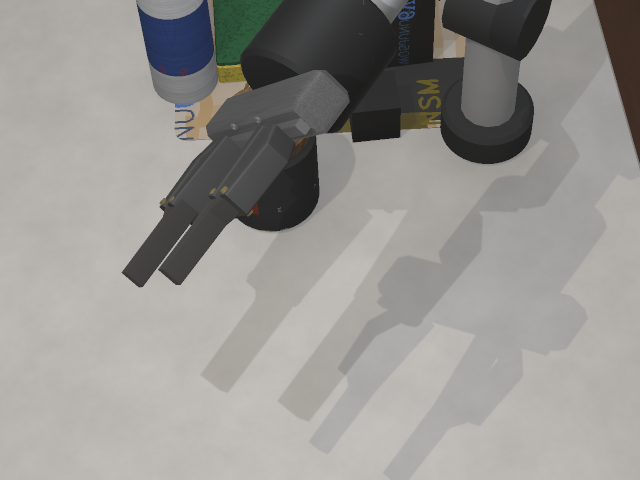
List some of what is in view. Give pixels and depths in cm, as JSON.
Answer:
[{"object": "cube", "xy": [378, 111], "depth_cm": 129.8}]

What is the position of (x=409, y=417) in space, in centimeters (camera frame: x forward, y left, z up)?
(118.3, -7.0, -13.9)

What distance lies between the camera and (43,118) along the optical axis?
135.9 cm

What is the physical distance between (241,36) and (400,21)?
0.15 m

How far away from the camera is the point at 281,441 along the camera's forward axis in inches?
46.29

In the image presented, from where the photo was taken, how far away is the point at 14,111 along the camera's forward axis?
1365 mm

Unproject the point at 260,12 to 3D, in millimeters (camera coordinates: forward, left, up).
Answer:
(1378, 54, 208)

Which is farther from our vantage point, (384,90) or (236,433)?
(384,90)

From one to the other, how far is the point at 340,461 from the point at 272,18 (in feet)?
1.35

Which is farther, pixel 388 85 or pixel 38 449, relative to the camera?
pixel 388 85

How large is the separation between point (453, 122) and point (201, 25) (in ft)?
0.76

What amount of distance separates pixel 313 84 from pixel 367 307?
0.44 meters

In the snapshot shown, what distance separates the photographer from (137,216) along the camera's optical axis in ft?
4.25

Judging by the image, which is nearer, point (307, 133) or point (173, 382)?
point (307, 133)

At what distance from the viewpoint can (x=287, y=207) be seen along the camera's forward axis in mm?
1251

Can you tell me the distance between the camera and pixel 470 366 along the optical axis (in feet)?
3.96

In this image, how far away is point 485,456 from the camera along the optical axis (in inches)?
45.78

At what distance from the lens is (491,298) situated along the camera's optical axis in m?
1.24
